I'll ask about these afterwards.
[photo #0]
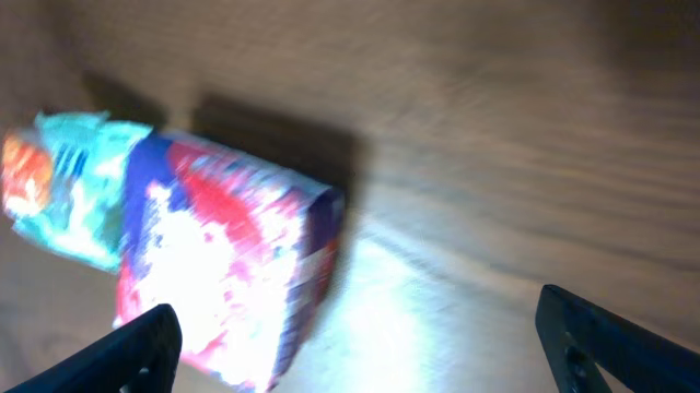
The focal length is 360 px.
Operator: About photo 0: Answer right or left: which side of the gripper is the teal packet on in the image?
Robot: Left.
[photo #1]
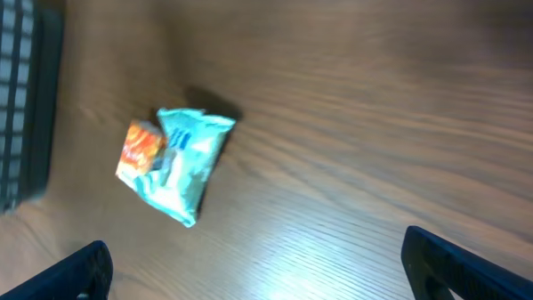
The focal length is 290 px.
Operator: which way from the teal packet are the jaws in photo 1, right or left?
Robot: Right.
